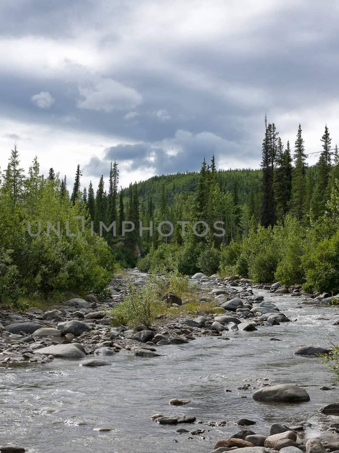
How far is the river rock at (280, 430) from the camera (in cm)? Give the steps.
Edge pixels: (269, 434), (291, 428)
Real size ≈ 33.1 cm
Size in the image = √((291 − 269)² + (434 − 428)²) = 23 px
Focal length ≈ 460 px
Depth = focal length × real size ÷ size in the image = 460 × 33.1 ÷ 23 = 662.0 cm
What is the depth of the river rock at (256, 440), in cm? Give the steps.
Edge pixels: (244, 439), (265, 440)
Real size ≈ 28.9 cm
Size in the image = √((265 − 244)² + (440 − 439)²) = 21 px
Depth = focal length × real size ÷ size in the image = 460 × 28.9 ÷ 21 = 633.0 cm
